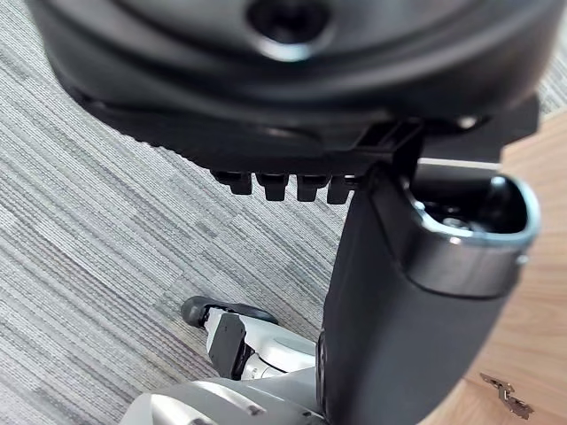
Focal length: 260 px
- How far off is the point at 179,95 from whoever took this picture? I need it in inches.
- Looks like 1.6 inches.
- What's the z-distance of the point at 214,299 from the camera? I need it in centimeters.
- I'd say 53.4 centimeters.
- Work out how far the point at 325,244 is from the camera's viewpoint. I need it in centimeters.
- It's 61.0 centimeters away.
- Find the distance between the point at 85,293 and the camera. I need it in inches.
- It's 19.1 inches away.
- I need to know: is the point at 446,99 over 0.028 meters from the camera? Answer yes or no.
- Yes
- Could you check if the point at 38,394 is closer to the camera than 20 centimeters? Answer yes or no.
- No
